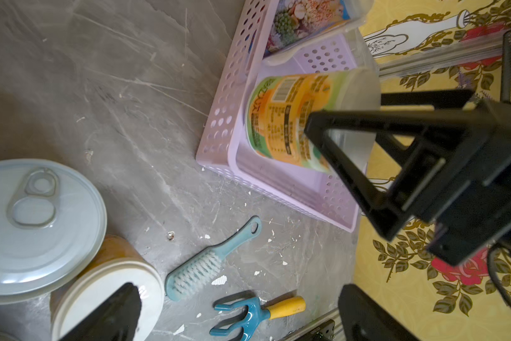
1. Operator question: is the larger round lid at (x=19, y=216) on the right of the gripper? Return a boolean.
False
2. wrist view, fingers at the larger round lid at (x=19, y=216), up or down?
Up.
3. what's the forward distance to the larger round lid at (x=19, y=216) from the fingertips along the approach axis
About 3.2 centimetres.
